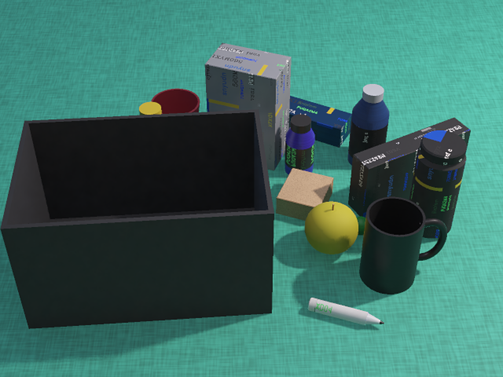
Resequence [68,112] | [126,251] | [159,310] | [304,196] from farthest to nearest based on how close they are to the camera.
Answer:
[68,112], [304,196], [159,310], [126,251]

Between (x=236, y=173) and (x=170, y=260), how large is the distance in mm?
216

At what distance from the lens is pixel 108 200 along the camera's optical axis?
3.686ft

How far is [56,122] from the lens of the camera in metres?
1.030

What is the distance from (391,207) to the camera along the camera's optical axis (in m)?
1.029

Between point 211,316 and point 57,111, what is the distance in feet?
1.698

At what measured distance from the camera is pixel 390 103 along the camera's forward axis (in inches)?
53.33

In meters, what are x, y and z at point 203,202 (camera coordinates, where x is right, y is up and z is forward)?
(-0.067, -0.019, 1.140)

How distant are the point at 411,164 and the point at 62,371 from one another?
53.7 centimetres

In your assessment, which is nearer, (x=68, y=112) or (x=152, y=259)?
(x=152, y=259)

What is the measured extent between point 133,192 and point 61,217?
0.362ft

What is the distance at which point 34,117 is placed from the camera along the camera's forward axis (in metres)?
1.327

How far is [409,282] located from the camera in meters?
1.033

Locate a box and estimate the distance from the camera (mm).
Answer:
(302,193), 1135 mm

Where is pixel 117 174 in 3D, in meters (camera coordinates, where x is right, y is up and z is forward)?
(-0.181, 0.019, 1.095)

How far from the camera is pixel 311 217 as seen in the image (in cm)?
106.2

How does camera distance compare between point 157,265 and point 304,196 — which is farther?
point 304,196

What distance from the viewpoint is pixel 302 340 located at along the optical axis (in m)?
0.978
